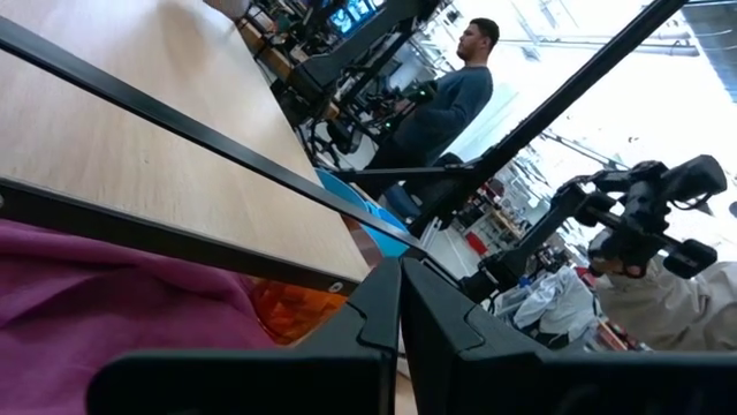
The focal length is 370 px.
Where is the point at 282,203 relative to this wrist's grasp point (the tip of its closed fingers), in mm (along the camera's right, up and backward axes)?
(-53, 22, -70)

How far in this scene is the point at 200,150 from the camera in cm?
15.4

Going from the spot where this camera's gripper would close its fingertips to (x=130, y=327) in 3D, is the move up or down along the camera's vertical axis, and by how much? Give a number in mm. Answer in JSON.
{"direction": "down", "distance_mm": 54}

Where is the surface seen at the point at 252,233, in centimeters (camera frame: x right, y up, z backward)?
(-4.4, -0.9, -13.9)

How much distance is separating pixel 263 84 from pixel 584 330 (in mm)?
3238

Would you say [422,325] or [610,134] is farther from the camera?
[610,134]

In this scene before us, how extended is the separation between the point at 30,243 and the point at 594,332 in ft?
11.25

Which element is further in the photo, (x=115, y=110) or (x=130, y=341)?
(x=130, y=341)

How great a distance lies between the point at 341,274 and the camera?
0.567 feet

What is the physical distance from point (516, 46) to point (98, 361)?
14.492 feet

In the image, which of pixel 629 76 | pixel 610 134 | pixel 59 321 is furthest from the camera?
pixel 610 134

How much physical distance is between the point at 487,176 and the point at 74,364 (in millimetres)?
694

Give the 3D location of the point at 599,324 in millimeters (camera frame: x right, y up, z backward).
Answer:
(1779, -886, -2879)

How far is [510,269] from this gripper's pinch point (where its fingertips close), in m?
0.84

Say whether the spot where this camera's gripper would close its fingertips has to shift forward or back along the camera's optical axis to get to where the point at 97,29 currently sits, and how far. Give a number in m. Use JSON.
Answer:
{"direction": "forward", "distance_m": 0.056}

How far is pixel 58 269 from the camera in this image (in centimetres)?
21.3

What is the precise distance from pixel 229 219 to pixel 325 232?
0.213 ft

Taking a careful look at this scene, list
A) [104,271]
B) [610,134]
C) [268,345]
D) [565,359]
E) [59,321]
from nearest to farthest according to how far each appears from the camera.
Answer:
1. [565,359]
2. [59,321]
3. [104,271]
4. [268,345]
5. [610,134]

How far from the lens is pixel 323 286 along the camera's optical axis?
17.1 cm

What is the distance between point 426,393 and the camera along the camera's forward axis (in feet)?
0.25

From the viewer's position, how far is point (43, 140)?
9.6cm

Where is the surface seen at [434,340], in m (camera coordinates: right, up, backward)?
(0.012, -0.024, -0.070)

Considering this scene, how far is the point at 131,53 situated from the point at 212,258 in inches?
4.60

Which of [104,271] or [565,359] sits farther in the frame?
[104,271]

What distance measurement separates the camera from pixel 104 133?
115 millimetres

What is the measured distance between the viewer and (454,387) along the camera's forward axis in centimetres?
6.1

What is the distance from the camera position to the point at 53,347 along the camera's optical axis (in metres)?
0.19
